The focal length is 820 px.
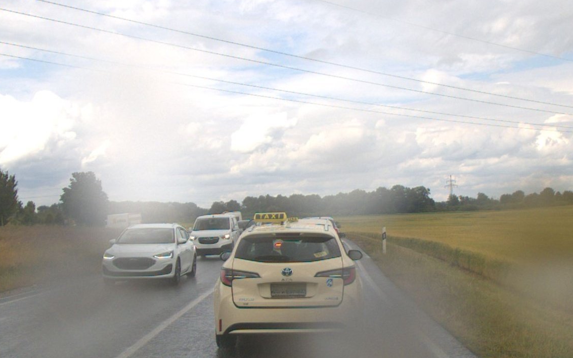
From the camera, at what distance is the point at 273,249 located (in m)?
10.5

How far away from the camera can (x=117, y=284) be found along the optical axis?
19952mm

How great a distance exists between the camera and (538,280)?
21.4 m

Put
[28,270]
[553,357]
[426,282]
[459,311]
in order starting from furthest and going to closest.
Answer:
[28,270] > [426,282] > [459,311] > [553,357]

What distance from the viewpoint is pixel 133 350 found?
9714 millimetres

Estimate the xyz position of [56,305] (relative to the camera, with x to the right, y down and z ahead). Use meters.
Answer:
(-4.24, 2.23, 15.05)

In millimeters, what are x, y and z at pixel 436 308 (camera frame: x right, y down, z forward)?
(2503, 2049, 13484)

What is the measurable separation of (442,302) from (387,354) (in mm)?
5396

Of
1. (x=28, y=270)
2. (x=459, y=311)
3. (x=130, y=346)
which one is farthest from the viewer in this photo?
(x=28, y=270)

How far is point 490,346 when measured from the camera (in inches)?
383

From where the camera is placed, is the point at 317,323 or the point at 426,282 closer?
the point at 317,323

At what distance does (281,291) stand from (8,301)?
9117mm

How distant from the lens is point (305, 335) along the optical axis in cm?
862

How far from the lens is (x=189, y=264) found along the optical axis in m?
21.4

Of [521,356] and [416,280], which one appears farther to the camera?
[416,280]

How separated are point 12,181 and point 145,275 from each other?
5990 centimetres

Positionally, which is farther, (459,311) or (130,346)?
(459,311)

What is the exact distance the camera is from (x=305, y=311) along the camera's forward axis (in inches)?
340

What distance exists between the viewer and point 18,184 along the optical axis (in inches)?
3006

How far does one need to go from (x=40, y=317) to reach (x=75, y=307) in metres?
1.48

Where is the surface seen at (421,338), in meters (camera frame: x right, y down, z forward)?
(1.69, 1.91, 10.16)

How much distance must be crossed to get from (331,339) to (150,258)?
11.5 metres

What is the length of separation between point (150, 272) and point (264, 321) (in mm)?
11587
